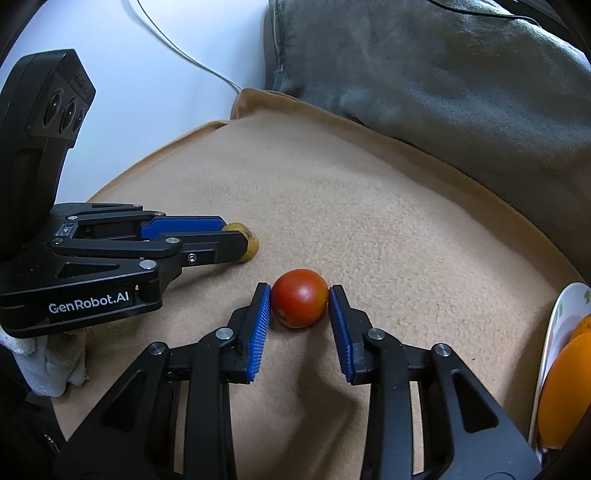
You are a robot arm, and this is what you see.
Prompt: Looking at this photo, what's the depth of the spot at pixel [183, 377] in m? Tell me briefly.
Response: Maybe 0.061 m.

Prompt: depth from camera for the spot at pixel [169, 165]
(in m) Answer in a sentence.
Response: It's roughly 0.242 m from the lens.

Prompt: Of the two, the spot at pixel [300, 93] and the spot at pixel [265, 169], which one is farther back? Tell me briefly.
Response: The spot at pixel [300, 93], I'd say.

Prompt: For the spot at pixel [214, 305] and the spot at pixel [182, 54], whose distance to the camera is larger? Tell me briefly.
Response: Looks like the spot at pixel [182, 54].

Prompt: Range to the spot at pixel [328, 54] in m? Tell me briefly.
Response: Looks like 0.207 m.

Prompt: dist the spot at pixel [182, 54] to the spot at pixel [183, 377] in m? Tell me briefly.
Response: Around 0.322 m.

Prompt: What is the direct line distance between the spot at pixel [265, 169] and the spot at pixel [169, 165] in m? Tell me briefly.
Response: Just about 0.132 m.

